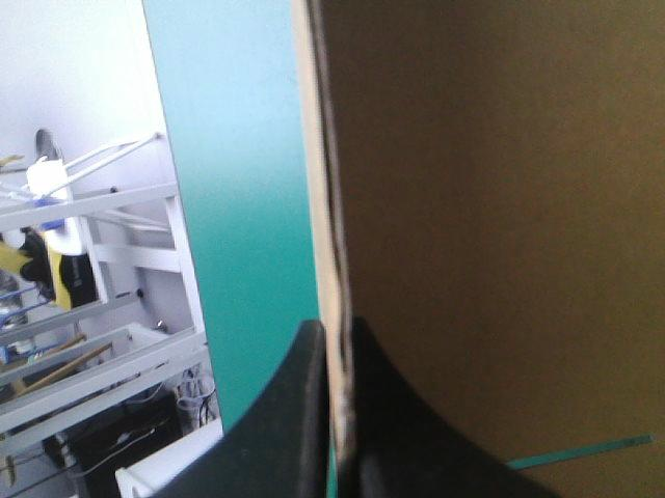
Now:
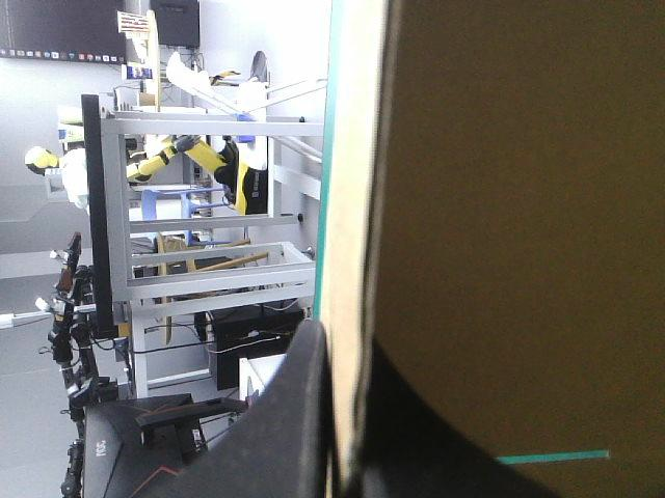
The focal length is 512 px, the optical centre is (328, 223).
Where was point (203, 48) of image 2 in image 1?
out of view
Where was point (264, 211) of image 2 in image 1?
[94, 298]
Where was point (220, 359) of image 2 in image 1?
[90, 482]
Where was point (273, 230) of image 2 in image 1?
[112, 316]
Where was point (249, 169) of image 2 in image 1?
[64, 257]
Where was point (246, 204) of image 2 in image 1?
[70, 297]
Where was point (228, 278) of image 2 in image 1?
[73, 387]
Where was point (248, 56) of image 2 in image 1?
[29, 137]
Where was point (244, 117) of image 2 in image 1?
[45, 201]
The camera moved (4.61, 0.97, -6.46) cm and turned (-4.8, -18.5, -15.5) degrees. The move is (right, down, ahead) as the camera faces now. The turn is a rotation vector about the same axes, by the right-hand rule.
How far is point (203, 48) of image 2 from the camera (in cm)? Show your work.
Match in image 1: out of view, so can't triangulate
Depth: about 445.7 cm
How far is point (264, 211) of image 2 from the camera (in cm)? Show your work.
Match in image 1: (94, 298)
Lens distortion: small
Corrected for the turn = (94, 298) rotated by (4.8, 18.5, 15.5) degrees = (268, 212)
Shift in x = 268 - 264 = 4 px, too small to triangulate
Depth: about 345.7 cm
